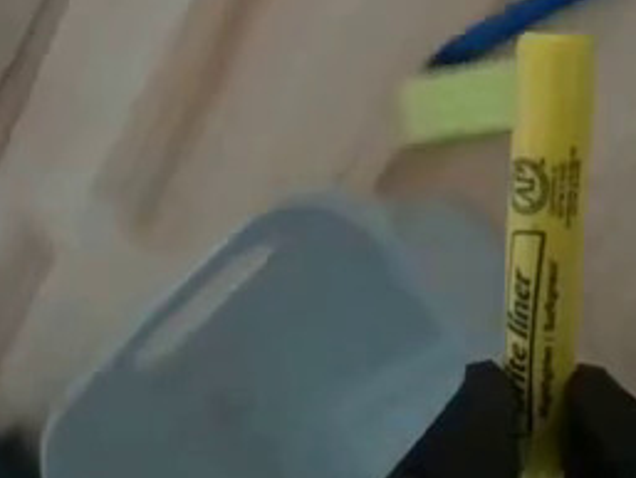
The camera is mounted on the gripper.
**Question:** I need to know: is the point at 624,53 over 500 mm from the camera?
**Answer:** no

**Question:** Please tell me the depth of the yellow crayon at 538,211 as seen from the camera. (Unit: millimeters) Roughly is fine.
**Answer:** It's roughly 89 mm from the lens.

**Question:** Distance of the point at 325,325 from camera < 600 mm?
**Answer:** yes

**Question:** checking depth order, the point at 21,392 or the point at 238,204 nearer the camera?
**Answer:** The point at 238,204 is the nearer one.

